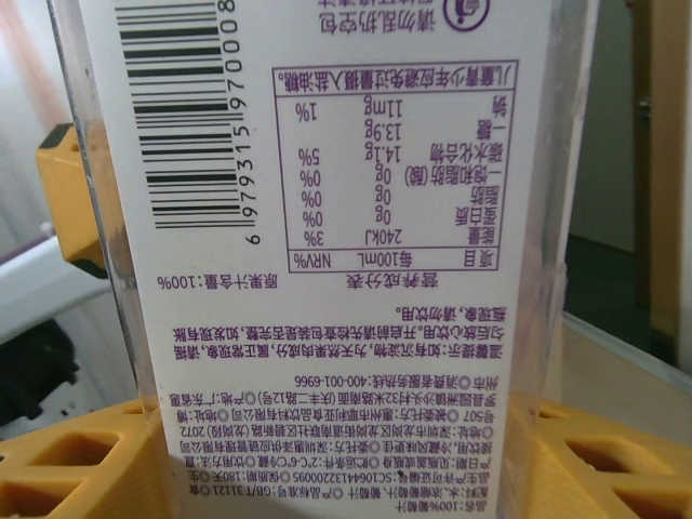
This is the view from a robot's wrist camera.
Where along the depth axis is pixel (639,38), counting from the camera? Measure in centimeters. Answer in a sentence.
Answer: From the lens, pixel (639,38) is about 172.3 centimeters away.
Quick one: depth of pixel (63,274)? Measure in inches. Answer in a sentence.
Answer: The camera is separated from pixel (63,274) by 12.5 inches.
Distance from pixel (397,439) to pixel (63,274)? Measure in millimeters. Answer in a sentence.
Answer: The straight-line distance between pixel (63,274) and pixel (397,439) is 334 millimeters.
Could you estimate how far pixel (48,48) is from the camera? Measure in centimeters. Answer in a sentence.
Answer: Relative to the camera, pixel (48,48) sits at a depth of 58.8 centimeters.
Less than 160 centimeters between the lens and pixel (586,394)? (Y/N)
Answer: Y
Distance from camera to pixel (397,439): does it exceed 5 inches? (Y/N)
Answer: N
